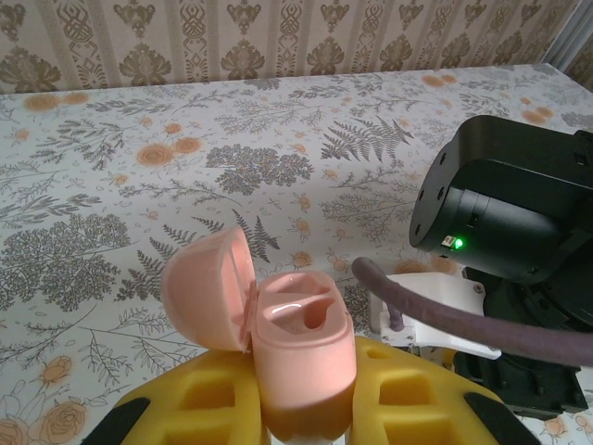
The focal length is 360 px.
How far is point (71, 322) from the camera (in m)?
0.295
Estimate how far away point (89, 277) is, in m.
0.322
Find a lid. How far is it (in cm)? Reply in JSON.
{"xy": [208, 278], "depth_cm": 6.6}
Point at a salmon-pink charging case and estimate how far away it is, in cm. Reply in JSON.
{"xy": [295, 319], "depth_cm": 7.9}
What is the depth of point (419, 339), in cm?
21.8
